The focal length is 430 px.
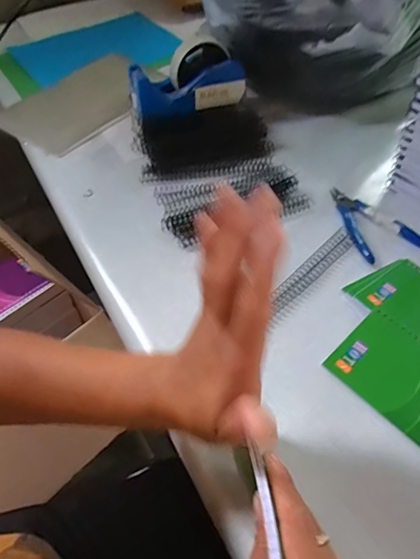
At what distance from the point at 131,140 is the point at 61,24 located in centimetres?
54.6

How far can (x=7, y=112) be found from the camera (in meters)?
0.674

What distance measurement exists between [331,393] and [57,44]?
0.822 meters

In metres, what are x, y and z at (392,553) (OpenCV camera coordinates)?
(0.130, 0.194, 0.307)

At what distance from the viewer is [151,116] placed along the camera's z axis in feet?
1.913

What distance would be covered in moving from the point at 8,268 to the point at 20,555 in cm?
38.7

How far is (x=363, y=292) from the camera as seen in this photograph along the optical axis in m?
0.419

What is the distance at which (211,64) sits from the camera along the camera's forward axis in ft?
1.909

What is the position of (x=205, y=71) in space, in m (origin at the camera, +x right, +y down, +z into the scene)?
(-0.006, -0.281, 0.584)

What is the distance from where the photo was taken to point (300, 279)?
0.445 metres

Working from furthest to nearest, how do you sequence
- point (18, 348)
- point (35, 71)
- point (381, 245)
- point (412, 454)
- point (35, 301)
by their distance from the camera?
1. point (35, 71)
2. point (35, 301)
3. point (381, 245)
4. point (412, 454)
5. point (18, 348)

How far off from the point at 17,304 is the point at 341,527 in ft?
1.578

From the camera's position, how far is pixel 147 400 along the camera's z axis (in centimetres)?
26.8

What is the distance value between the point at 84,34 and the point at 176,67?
0.410m

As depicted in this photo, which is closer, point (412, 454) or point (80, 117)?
point (412, 454)

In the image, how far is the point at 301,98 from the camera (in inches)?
25.83

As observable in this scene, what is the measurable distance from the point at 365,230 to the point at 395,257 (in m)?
0.045

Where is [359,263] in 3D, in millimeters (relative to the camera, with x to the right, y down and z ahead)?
(158, -17, 459)

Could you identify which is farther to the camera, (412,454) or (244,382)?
(412,454)

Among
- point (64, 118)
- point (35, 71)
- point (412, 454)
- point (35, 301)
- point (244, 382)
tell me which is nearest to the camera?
point (244, 382)

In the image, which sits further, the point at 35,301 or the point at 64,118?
the point at 64,118

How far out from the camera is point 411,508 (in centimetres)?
31.8

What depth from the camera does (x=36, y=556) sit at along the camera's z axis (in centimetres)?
38.9
